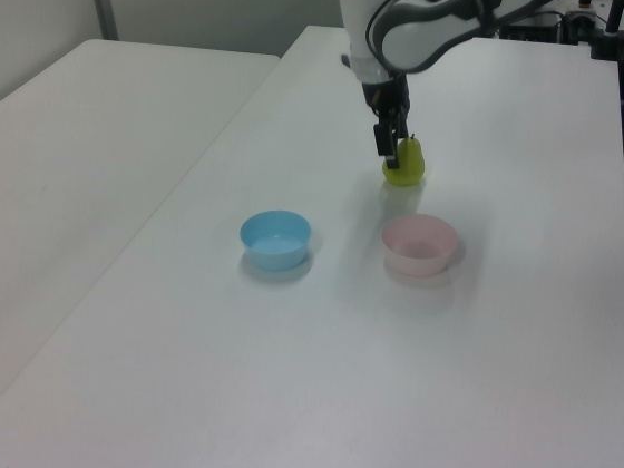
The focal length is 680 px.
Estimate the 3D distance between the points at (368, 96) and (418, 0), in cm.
22.0
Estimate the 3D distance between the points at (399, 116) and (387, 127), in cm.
5.0
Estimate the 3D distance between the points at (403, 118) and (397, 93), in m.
0.117
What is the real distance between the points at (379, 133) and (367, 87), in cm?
7.8
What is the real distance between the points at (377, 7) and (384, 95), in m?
0.153
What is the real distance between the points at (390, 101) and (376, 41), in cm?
17.1
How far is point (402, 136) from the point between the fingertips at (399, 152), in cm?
4.3
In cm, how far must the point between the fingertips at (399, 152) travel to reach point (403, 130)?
4.6
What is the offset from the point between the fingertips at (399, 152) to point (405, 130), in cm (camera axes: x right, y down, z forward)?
1.4, -4.0, 1.8
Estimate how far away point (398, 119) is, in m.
1.157
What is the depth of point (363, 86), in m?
1.135
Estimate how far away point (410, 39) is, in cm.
93.1
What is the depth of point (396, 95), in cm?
112.0
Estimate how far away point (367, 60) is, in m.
1.078
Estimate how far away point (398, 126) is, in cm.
115.7
